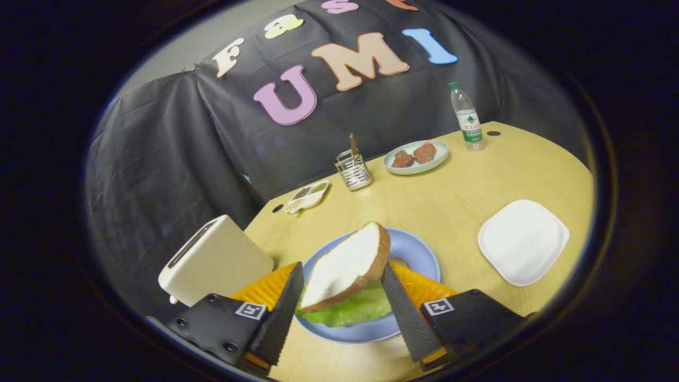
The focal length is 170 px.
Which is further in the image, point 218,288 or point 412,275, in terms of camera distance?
point 218,288

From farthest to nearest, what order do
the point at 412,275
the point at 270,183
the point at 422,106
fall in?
the point at 270,183 → the point at 422,106 → the point at 412,275

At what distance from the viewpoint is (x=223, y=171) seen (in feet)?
2.556

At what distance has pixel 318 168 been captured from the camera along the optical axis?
890mm

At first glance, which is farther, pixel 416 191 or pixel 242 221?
pixel 242 221

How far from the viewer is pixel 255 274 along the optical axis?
0.891 feet

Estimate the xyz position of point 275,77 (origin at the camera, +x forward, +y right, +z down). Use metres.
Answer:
(0.628, -0.352, -0.711)

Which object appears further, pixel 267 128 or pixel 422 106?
pixel 267 128

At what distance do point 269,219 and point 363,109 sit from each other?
0.667m

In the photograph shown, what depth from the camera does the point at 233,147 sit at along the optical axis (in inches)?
32.30

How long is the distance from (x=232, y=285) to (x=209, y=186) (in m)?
0.739

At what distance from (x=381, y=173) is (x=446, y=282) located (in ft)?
1.401

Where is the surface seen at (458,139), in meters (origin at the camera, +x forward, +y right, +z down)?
(0.529, 0.439, -0.259)

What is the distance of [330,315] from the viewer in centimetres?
15.4

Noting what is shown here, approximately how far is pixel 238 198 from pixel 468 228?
0.994m

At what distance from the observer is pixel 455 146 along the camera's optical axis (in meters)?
0.482

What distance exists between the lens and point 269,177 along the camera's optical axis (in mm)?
944

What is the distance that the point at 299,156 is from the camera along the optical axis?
34.19 inches

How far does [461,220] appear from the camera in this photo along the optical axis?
24.2 cm

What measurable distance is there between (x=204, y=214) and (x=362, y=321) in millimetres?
847

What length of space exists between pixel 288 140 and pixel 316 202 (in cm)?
50.2

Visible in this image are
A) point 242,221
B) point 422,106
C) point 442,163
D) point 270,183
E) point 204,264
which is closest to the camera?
point 204,264

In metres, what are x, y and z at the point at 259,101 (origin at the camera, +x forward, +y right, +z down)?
(0.718, -0.459, -0.596)
